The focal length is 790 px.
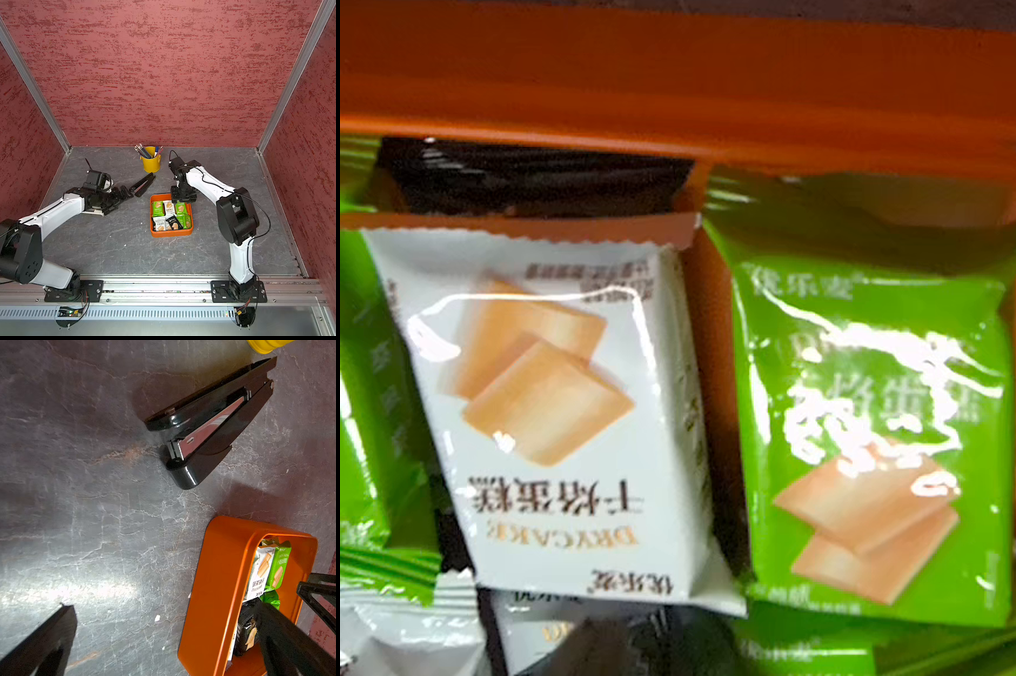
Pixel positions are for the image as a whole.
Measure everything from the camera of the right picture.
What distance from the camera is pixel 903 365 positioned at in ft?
0.38

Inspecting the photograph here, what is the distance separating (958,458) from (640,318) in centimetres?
5.3

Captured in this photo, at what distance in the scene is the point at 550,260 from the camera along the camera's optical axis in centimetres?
12.2

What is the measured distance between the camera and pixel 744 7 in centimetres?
13.0

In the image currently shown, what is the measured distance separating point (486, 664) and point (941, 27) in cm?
14.6

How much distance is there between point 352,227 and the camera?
126 millimetres

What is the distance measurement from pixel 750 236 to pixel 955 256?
0.099 feet

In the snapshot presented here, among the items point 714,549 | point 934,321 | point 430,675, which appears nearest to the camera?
point 934,321

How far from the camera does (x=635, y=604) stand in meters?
0.16

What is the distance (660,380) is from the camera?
0.424ft

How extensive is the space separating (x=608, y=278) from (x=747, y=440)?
1.31 inches

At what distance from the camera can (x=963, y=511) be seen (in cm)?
12.6

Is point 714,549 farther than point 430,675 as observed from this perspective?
No

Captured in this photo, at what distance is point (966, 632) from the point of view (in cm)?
14.4

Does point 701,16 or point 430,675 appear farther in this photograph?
point 430,675

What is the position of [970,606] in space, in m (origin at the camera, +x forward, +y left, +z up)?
(0.135, -0.051, -0.043)

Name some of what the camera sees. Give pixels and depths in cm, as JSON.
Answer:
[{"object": "cookies", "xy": [558, 383], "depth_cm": 13.4}]

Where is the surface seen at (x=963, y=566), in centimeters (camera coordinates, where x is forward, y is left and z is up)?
(13.1, -4.8, -3.5)
